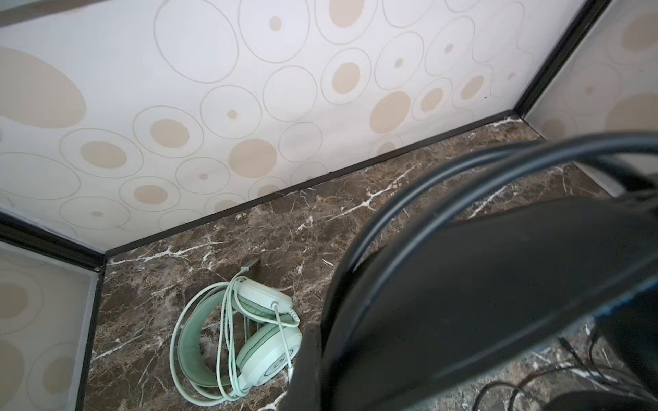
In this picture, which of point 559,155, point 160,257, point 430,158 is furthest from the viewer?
point 430,158

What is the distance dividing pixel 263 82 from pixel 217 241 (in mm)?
337

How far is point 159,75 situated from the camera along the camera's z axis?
0.334 m

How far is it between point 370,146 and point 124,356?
2.182 ft

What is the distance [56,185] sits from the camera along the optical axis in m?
0.401

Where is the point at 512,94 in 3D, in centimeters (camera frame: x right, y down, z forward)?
(51.5, -28.9, 63.6)

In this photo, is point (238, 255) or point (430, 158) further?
point (430, 158)

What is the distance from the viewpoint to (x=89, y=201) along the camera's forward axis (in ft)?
1.470

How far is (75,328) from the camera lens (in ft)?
1.580

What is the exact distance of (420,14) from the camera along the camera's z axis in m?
0.395

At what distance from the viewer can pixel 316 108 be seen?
470 mm

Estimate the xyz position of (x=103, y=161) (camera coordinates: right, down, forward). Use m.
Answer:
(-0.388, -0.071, 0.401)

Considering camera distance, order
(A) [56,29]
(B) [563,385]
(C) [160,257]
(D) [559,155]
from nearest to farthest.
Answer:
(D) [559,155] < (A) [56,29] < (B) [563,385] < (C) [160,257]

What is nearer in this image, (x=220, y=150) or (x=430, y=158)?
(x=220, y=150)

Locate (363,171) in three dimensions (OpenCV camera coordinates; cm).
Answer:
(9.4, -8.2, 59.0)

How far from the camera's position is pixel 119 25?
0.921ft

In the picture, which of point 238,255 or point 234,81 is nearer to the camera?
point 234,81

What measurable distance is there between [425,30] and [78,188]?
2.260ft

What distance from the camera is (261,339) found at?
333mm

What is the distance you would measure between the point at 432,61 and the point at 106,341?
83.1 centimetres

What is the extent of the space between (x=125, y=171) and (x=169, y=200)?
3.97 inches

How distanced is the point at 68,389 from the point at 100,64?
1.817 ft

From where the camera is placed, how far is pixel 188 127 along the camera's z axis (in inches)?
16.06
